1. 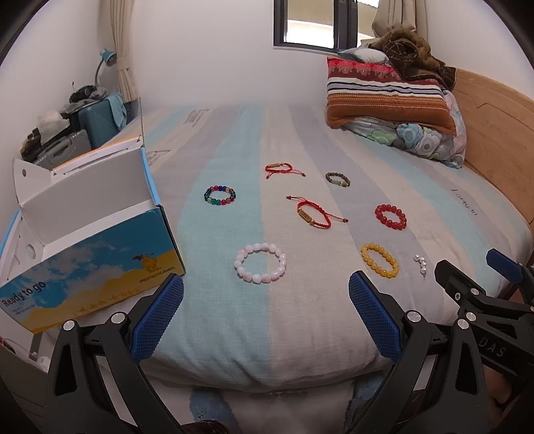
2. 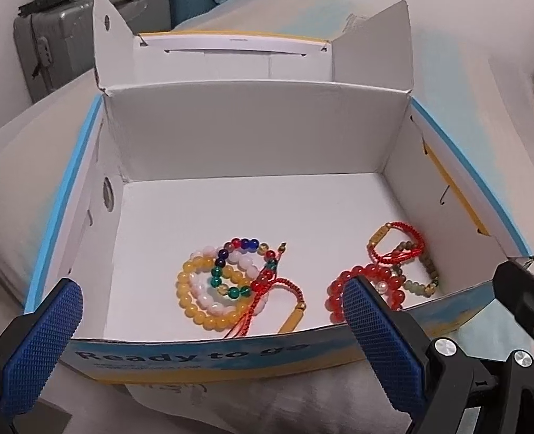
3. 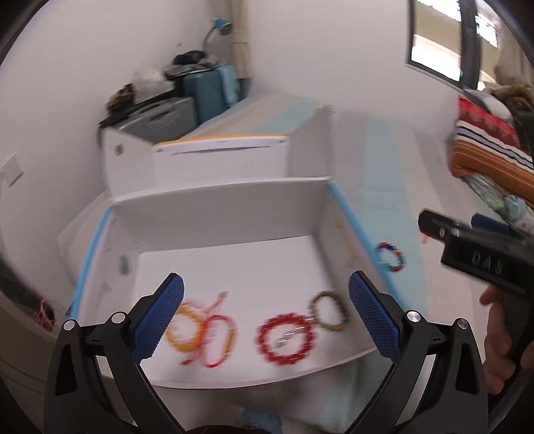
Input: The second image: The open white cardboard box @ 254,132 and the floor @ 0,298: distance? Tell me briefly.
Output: Close to 931 millimeters.
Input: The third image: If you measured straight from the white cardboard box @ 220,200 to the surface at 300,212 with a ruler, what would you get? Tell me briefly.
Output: roughly 126 millimeters
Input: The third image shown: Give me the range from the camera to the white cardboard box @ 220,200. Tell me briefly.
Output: I'd say 283 millimeters.
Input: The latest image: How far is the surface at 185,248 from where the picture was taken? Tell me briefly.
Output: I'd estimate 334 millimeters.
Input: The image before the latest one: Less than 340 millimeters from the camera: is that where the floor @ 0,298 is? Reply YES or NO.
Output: NO
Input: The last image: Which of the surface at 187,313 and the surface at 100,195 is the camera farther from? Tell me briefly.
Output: The surface at 100,195 is further.
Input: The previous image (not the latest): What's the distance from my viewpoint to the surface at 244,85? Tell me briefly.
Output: Around 289 millimeters.
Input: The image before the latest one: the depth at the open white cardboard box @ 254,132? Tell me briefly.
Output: I'd say 330 millimeters.
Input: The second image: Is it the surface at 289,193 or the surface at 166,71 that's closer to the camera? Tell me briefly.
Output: Closer: the surface at 289,193
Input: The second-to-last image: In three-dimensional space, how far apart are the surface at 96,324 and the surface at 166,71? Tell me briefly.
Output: Straight line: 404 millimeters.
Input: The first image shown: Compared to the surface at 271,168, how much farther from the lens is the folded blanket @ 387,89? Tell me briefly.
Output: by 185 millimeters
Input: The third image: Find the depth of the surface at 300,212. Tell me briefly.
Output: 323 millimeters from the camera.
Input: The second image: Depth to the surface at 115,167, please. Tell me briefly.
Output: Around 309 millimeters.
